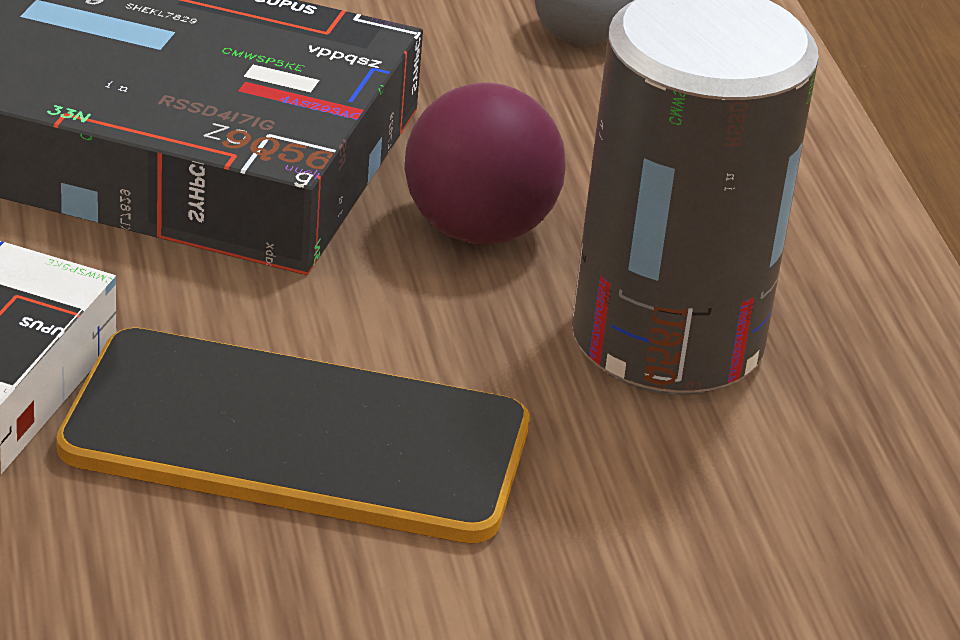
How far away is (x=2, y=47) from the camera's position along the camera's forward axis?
92.4 centimetres

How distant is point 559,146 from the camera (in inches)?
35.15

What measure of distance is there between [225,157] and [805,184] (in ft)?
0.739

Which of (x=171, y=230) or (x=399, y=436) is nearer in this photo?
(x=399, y=436)

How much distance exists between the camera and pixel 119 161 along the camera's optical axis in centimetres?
88.5

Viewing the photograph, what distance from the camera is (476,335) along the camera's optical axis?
86.9cm

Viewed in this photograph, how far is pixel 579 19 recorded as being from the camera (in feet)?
3.305

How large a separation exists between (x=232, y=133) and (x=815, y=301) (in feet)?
0.695

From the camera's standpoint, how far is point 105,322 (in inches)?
32.91

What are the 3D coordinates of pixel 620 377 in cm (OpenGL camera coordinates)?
(4.6, -1.9, -84.9)

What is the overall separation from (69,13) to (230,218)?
0.119 metres

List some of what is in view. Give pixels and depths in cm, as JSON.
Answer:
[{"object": "phone", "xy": [297, 434], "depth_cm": 80.6}]

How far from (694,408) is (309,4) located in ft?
0.766

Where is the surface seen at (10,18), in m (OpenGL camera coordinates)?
(-0.172, 0.110, -0.940)

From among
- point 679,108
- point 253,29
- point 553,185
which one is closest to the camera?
point 679,108

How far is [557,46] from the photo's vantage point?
40.53 inches

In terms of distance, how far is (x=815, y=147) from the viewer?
38.72 inches

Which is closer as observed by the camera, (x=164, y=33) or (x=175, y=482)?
(x=175, y=482)
